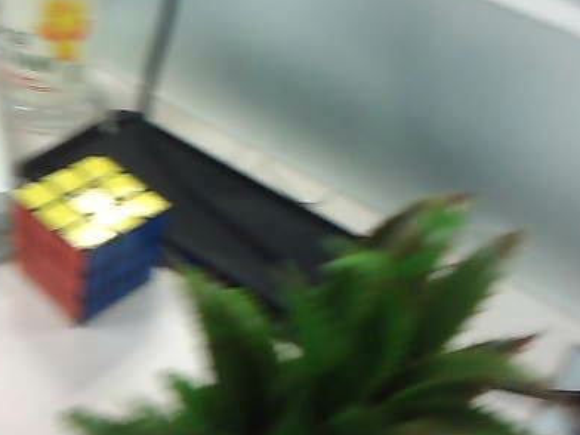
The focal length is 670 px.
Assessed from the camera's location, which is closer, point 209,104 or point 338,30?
point 338,30

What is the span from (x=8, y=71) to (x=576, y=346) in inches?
16.23

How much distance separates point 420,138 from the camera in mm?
460

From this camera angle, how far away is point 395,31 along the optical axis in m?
0.43

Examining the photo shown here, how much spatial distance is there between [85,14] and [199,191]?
0.14 m

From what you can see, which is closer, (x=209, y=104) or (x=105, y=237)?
(x=105, y=237)

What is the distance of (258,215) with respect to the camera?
1.495ft

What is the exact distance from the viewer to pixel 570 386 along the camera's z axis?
1.334 feet

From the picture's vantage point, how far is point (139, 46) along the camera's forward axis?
0.54 m

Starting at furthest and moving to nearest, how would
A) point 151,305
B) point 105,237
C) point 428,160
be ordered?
point 428,160, point 151,305, point 105,237

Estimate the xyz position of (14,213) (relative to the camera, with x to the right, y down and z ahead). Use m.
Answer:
(-0.146, -0.002, 0.348)

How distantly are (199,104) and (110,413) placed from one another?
0.29 meters

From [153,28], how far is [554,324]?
0.36 metres

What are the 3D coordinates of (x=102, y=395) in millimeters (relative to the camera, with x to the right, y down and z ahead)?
(-93, 89, 331)

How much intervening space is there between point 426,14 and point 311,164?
0.15m

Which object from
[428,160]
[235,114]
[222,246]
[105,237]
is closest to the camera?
[105,237]

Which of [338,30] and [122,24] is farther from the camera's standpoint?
[122,24]

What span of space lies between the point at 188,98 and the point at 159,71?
33mm

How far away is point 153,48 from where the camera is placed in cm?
53.4

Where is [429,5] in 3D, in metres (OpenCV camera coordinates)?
(0.084, -0.128, 0.413)

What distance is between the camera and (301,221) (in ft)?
1.51

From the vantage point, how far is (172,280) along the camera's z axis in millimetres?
400

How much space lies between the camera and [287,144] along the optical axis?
0.52m
